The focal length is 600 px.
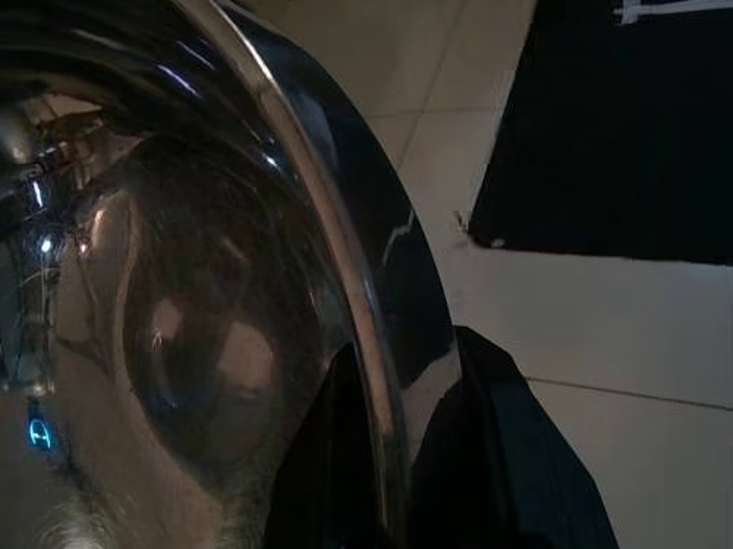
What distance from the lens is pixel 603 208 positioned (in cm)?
92.1

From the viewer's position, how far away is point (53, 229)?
144 millimetres

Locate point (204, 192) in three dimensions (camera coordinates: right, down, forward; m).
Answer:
(-0.033, -0.017, 0.122)

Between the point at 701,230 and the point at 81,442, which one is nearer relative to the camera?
the point at 81,442

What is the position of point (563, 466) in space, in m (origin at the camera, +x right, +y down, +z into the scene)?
(0.023, 0.023, 0.071)

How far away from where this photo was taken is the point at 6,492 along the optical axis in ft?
0.497

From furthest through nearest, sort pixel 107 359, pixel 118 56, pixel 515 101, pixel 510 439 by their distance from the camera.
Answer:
pixel 515 101, pixel 107 359, pixel 118 56, pixel 510 439

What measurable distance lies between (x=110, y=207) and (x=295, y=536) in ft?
0.320

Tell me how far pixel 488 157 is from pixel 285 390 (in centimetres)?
100.1

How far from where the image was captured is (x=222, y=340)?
123 millimetres

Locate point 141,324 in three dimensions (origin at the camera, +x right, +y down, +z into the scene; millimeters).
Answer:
(-51, 11, 134)

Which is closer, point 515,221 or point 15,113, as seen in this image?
point 15,113

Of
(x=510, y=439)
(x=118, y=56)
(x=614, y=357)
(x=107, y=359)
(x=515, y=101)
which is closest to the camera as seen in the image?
(x=510, y=439)

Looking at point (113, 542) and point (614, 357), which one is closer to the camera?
point (113, 542)

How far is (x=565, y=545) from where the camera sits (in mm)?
64

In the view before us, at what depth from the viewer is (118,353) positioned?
138 mm

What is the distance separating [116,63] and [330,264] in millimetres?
75

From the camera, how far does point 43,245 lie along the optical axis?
0.478 ft

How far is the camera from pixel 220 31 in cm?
6.9

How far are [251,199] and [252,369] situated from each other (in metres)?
0.034

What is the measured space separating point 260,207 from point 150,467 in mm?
67

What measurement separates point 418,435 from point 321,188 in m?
0.031

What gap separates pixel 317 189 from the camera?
67mm
